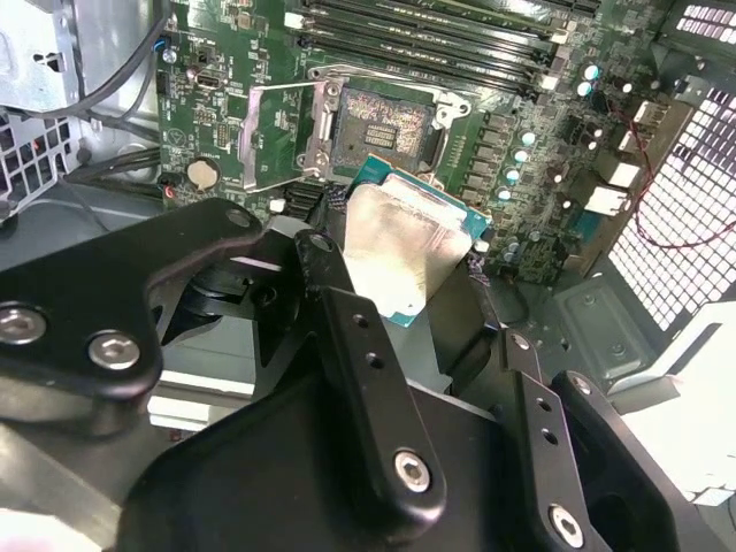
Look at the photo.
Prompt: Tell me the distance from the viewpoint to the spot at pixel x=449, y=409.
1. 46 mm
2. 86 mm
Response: 2.

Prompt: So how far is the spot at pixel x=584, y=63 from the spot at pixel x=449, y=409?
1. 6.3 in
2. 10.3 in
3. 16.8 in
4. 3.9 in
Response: 2.

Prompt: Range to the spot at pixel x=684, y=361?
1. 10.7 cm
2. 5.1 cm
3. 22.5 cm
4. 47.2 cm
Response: 3.

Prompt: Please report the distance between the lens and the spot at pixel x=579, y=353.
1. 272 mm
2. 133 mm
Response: 1.

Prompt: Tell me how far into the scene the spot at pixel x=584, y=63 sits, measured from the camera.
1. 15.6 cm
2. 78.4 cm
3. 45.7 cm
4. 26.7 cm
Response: 4.

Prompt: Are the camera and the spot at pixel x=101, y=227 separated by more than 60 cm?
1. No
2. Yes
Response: 1.

